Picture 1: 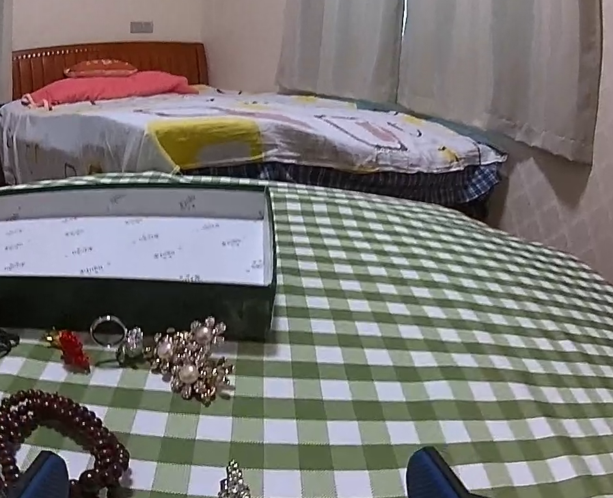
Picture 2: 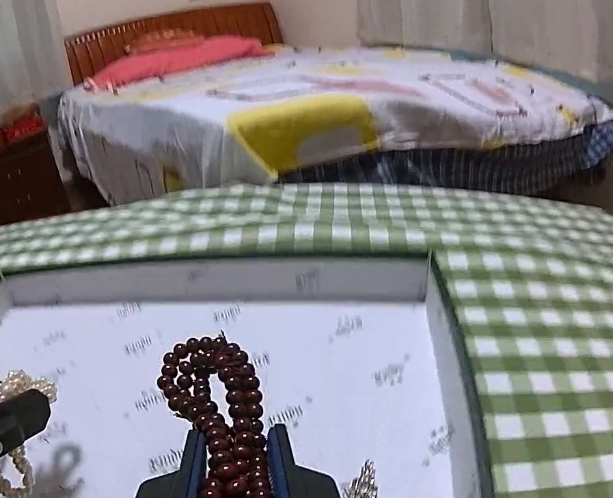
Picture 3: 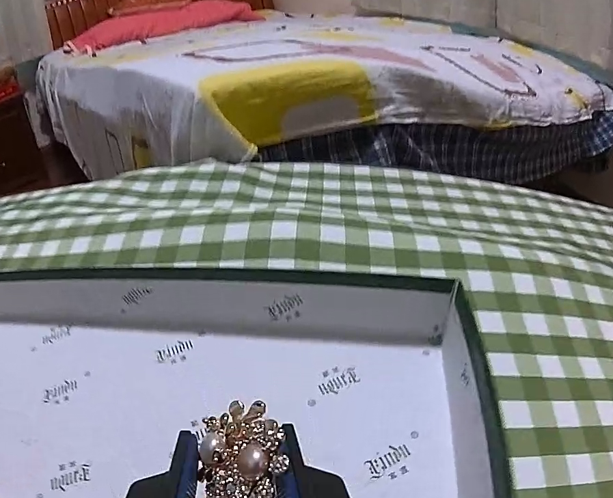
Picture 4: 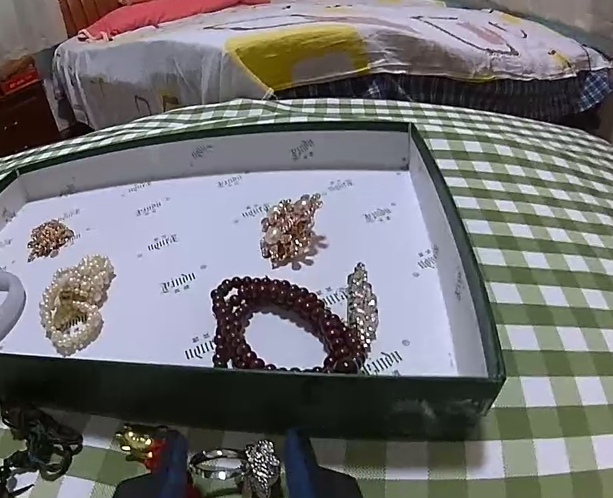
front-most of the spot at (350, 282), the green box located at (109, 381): the green box located at (109, 381)
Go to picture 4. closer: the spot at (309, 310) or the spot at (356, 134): the spot at (309, 310)
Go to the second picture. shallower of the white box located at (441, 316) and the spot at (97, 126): the white box located at (441, 316)
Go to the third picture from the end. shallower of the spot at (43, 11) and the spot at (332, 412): the spot at (332, 412)
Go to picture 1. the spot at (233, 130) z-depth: 72.1 cm
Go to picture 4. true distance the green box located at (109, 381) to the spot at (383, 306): 11.7 cm
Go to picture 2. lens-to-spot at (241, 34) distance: 251.3 cm
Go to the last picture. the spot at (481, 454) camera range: 12.5 cm
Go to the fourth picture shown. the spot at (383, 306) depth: 18.3 cm
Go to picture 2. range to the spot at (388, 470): 15.8 cm
